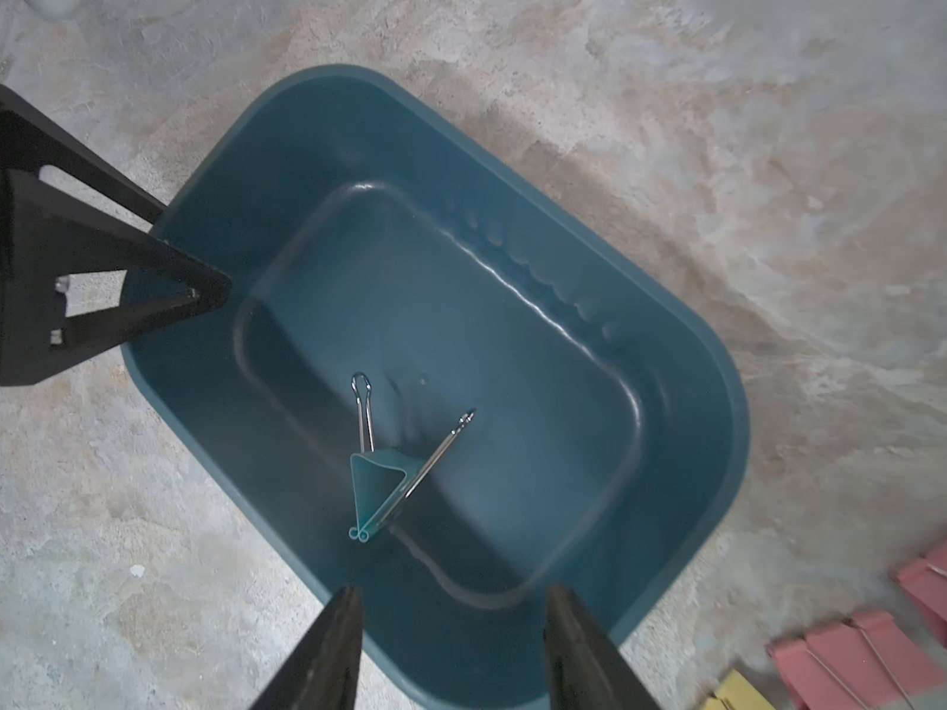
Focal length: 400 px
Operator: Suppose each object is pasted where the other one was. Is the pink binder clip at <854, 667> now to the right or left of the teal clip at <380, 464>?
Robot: left
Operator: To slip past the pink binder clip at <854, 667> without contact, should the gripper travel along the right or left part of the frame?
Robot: left
